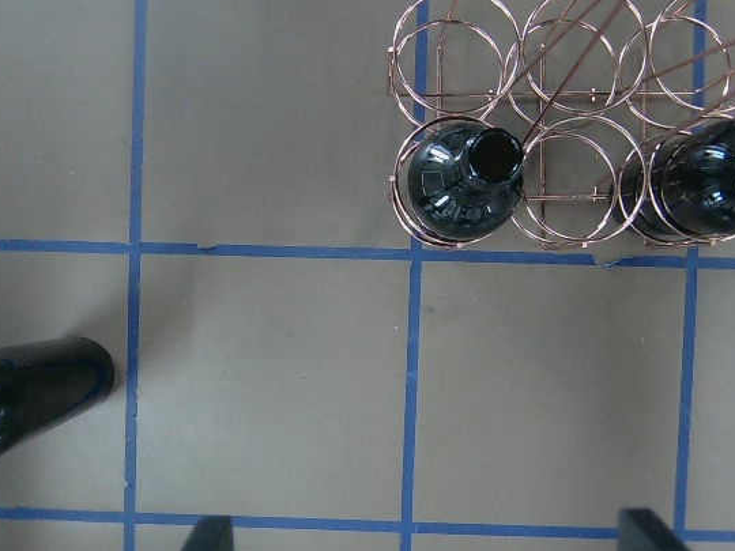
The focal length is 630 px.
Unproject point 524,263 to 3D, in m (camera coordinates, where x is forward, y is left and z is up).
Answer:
(0.542, -0.136, 0.011)

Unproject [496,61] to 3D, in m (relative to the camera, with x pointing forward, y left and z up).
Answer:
(0.543, -0.111, 0.184)

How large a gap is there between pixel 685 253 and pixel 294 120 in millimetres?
356

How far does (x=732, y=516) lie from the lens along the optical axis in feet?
1.765

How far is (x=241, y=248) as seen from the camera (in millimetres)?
551

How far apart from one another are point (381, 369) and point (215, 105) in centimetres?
27.1

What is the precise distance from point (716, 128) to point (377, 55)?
28.0 cm

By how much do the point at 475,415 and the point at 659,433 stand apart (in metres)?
0.161

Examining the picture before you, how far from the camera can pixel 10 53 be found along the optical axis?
55.5 centimetres

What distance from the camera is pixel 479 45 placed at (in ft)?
1.782

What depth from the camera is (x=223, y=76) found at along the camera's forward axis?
1.803 feet

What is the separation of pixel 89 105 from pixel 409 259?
0.308 meters

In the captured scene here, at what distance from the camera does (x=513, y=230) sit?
21.34 inches

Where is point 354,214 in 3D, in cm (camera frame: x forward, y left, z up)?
(54.7, 1.1, 5.3)

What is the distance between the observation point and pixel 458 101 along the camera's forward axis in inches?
21.37

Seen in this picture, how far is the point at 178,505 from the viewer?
556 mm

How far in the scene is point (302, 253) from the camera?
549 mm

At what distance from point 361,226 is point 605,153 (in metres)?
0.207
